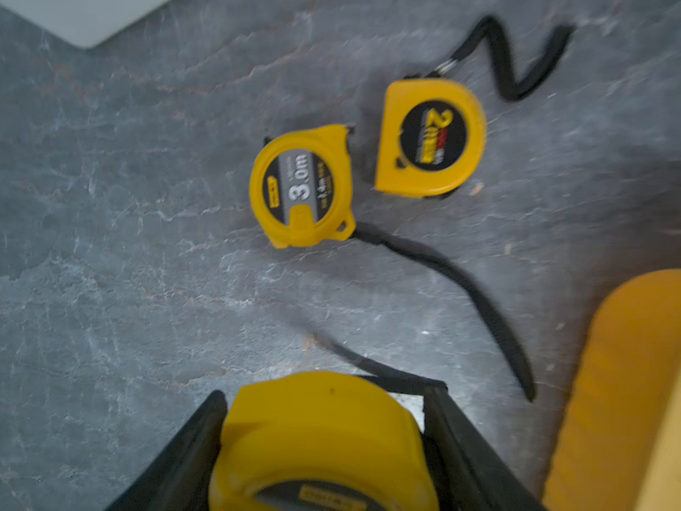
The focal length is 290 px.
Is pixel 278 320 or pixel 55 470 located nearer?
pixel 278 320

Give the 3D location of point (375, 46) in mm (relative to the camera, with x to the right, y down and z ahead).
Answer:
(21, -121, 175)

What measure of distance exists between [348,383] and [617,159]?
201mm

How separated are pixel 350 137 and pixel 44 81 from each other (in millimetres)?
226

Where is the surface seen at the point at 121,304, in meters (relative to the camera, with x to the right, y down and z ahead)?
(-0.162, 0.034, 0.201)

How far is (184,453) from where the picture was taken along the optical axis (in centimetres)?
6.9

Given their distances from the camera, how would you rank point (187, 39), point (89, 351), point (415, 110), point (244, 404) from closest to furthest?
point (244, 404) < point (415, 110) < point (187, 39) < point (89, 351)

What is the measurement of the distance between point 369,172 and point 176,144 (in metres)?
0.13

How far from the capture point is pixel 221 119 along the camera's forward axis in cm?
18.5

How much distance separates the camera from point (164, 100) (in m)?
0.19

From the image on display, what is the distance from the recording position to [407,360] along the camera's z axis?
190 millimetres

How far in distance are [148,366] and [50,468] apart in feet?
0.40

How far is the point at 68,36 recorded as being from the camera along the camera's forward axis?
169 mm

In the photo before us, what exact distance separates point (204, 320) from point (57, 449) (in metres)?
0.16

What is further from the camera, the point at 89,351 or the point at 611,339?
the point at 89,351

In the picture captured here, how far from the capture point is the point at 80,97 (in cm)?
19.0

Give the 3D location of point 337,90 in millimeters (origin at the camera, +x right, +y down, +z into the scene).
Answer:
(-2, -98, 179)

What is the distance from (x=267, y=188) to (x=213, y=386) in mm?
140

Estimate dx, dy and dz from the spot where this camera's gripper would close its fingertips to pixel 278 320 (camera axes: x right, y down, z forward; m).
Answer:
(-0.037, -0.006, 0.098)

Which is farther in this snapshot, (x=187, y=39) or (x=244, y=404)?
(x=187, y=39)

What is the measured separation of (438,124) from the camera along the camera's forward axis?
15.2 cm

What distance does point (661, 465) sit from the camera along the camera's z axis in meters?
0.12

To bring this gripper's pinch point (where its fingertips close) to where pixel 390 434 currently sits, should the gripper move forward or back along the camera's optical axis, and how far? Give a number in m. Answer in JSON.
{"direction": "back", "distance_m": 0.026}

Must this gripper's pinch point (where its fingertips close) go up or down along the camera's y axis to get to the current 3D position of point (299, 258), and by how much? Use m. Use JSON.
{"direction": "up", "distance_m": 0.046}

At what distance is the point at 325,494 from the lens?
65 mm

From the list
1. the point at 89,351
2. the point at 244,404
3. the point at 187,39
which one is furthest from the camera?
the point at 89,351

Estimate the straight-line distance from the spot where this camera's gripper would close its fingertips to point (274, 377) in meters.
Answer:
0.11
